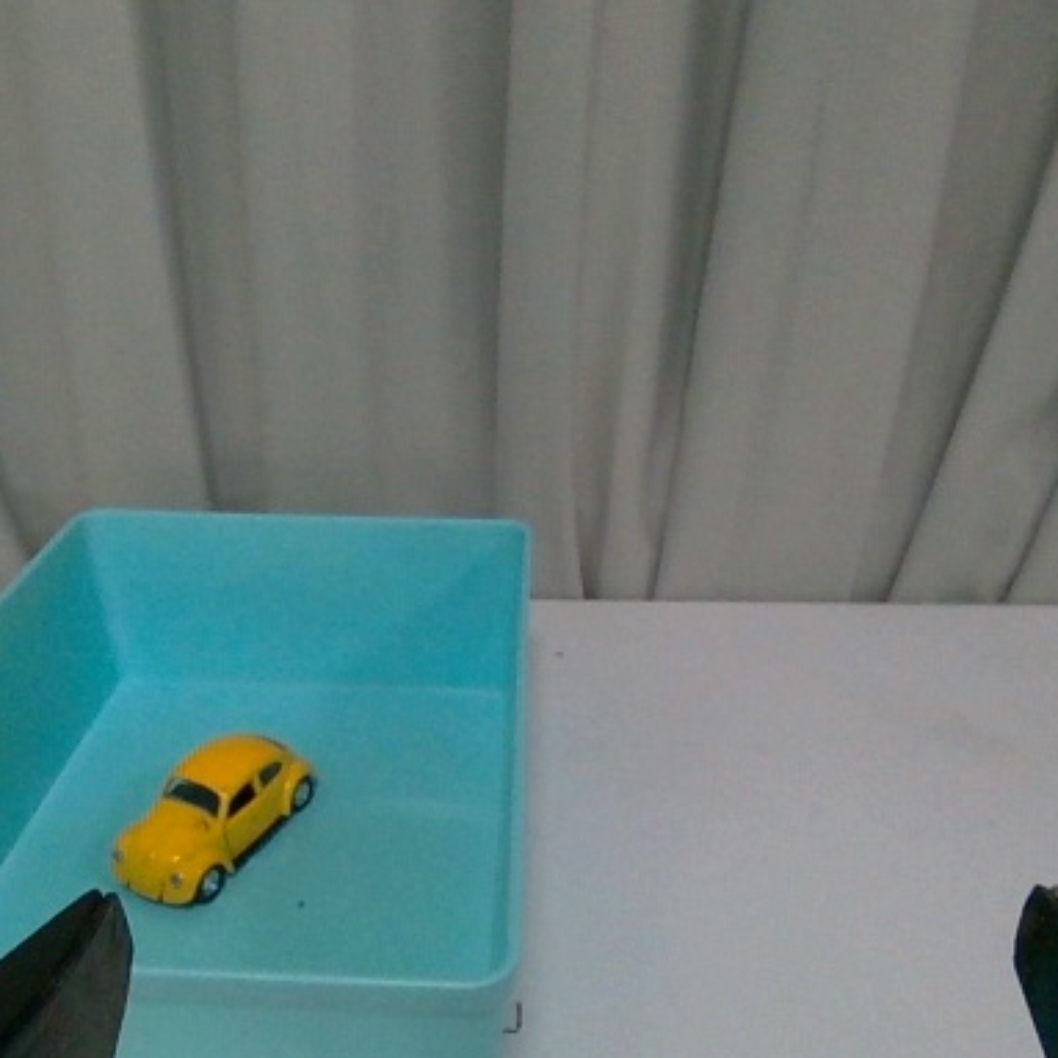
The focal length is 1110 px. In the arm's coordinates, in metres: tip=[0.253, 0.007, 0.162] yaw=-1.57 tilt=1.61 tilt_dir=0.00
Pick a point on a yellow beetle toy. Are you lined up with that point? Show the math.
Yellow beetle toy: at (211, 813)
Where the gripper would land, going straight down: below the picture
Error right in the picture ≈ -0.104 m
Error up in the picture ≈ 0.294 m
Picture right, in the arm's axes = (cos(yaw), sin(yaw)) = (cos(-1.57), sin(-1.57)) = (0.001, -1.000)
Picture up, in the arm's axes = (-sin(yaw), cos(yaw)) = (1.000, 0.001)
Move = error right × picture right + error up × picture up = -0.104 × (0.001, -1.000) + 0.294 × (1.000, 0.001) = (0.294, 0.104) m
Target = tip + move = (0.253, 0.007) + (0.294, 0.104) = (0.547, 0.111) m
Length of the move = √(0.294² + 0.104²) = 0.312 m
Lined up (within 0.02 m)? 0.312 ≥ 0.02, so no
